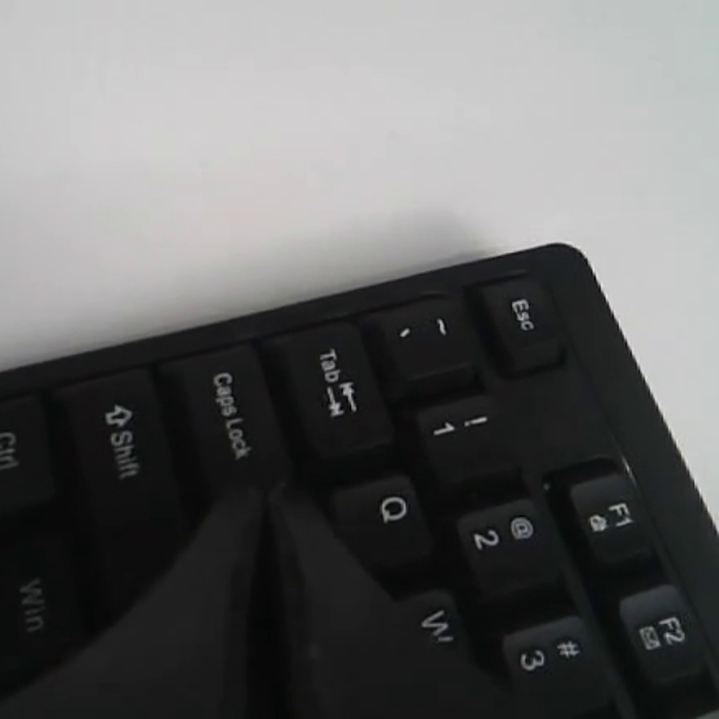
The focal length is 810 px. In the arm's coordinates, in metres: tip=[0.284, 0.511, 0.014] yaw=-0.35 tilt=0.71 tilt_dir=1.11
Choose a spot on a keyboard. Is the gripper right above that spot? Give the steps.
Keyboard: at (463, 414)
Spot straight below the gripper: (242, 602)
Error right in the image ≈ 0.037 m
Error up in the image ≈ 0.030 m
Image right, in the arm's axes = (cos(yaw), sin(yaw)) = (cos(-0.35), sin(-0.35)) = (0.939, -0.343)
Image up, in the arm's axes = (-sin(yaw), cos(yaw)) = (0.343, 0.939)
Move = error right * image right + error up * image up = 0.037 * (0.939, -0.343) + 0.030 * (0.343, 0.939) = (0.045, 0.015) m
New position = tip + move = (0.284, 0.511) + (0.045, 0.015) = (0.329, 0.526) m
Distance to move = sqrt(0.045^2 + 0.015^2) = 0.047 m
Lined up (within 0.02 m)? 0.047 >= 0.02, so no
